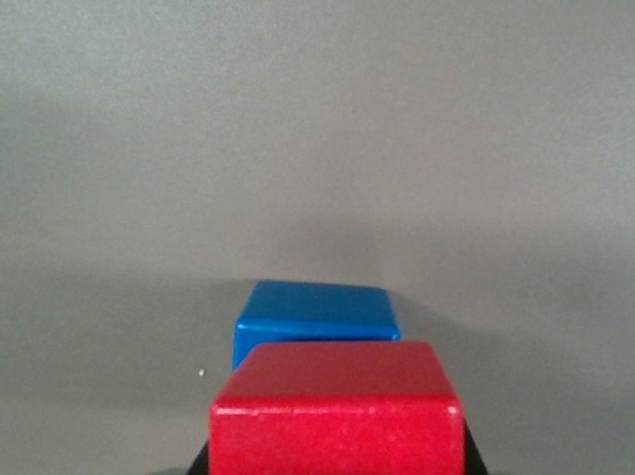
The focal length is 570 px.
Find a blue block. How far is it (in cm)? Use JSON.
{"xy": [284, 310], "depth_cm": 18.1}
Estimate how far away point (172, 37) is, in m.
0.199
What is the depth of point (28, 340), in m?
0.214
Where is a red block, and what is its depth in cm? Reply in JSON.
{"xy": [335, 435], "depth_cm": 11.7}
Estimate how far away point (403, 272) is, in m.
0.219
